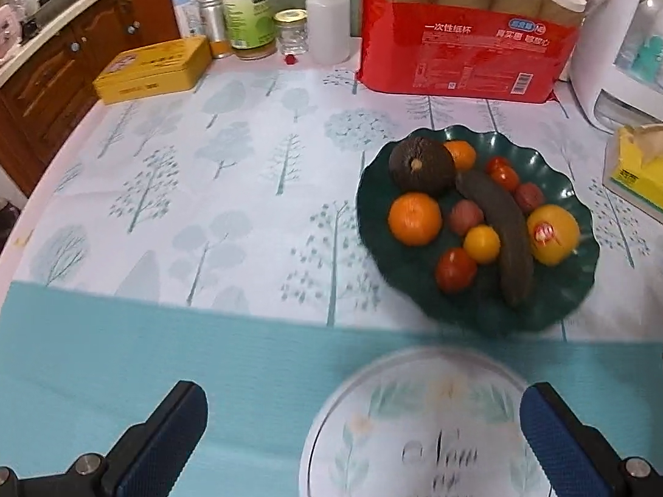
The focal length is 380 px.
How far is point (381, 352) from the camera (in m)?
0.29
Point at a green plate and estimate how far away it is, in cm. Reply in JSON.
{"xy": [559, 288], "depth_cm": 30.6}
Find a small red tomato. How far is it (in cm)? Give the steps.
Pixel: (454, 269)
Edge pixels: (438, 285), (470, 257)
Size in the image = √((470 − 438)² + (285 − 257)²) = 43 px
Physical size ≈ 3.5 cm
Depth = focal length × physical size ÷ size in the image = 380 × 3.5 ÷ 43 = 30.9 cm
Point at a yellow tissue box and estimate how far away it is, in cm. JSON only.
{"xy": [170, 66], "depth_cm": 42.4}
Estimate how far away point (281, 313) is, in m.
0.30
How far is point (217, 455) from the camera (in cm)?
24.7
